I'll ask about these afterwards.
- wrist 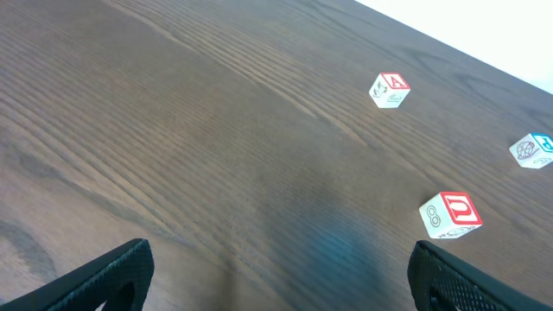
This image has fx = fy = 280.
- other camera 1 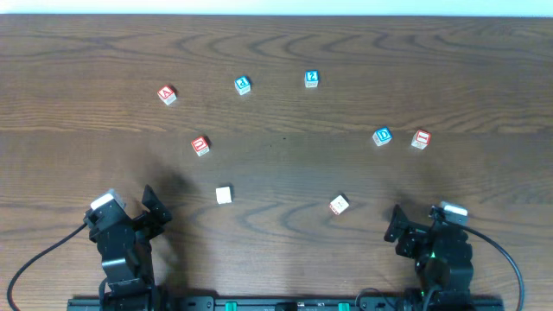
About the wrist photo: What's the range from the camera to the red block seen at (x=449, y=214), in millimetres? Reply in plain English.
Looks like 230 mm.
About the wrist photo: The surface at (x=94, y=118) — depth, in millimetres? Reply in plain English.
It's 239 mm away.
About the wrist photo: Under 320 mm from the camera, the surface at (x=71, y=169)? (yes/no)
yes
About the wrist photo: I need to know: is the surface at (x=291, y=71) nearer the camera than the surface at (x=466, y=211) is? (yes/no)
no
